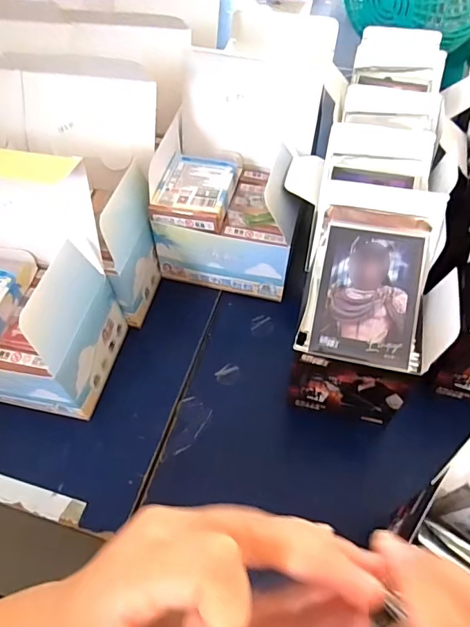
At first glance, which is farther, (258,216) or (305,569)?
(258,216)

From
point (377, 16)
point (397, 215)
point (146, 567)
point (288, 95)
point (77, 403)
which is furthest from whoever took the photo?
point (377, 16)

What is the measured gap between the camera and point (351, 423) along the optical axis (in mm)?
398

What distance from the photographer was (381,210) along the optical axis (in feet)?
1.13

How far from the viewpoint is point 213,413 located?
411 millimetres

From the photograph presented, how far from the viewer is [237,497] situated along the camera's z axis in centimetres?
38.6

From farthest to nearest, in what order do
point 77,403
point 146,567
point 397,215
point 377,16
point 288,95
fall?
1. point 377,16
2. point 288,95
3. point 77,403
4. point 397,215
5. point 146,567

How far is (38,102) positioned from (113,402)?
0.971 ft

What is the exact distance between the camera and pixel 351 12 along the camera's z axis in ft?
2.04

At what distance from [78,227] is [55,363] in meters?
0.11

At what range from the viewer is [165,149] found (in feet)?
1.39

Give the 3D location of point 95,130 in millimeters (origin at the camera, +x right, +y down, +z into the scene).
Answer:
(-134, -176, 428)

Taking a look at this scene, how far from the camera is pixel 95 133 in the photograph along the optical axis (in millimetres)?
428

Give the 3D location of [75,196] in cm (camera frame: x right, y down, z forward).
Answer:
(-12.4, -9.1, 34.5)

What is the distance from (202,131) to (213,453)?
31.8 centimetres

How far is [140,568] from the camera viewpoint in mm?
145

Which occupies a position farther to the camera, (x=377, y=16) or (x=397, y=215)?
(x=377, y=16)

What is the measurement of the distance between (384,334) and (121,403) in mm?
243

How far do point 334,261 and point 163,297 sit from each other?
0.22 m

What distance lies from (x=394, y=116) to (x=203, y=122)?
0.19 metres

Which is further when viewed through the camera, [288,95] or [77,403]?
[288,95]

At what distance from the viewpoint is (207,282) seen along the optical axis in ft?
1.56

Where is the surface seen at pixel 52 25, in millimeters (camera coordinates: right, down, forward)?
(-199, -315, 487)
